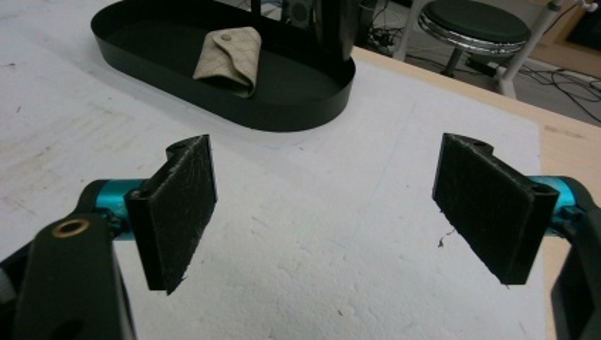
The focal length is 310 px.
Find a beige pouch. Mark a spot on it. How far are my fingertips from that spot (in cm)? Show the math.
Where the fingertips would meet: pixel (324, 187), depth ≈ 11.2 cm
Beige pouch: pixel (228, 61), depth ≈ 29.0 cm
Ahead = object depth - fingertip depth = 29.0 - 11.2 = 17.8 cm
Right of the fingertips ≈ -7.6 cm
Down from the fingertips ≈ -10.9 cm
Straight-line distance = √(ahead² + right² + down²) = √(17.8² + (-7.6)² + (-10.9)²) = 22.2 cm
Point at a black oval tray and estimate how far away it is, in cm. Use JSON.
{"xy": [150, 31], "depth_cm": 37.6}
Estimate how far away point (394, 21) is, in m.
1.971
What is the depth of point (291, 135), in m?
0.271
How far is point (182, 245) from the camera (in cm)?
8.5
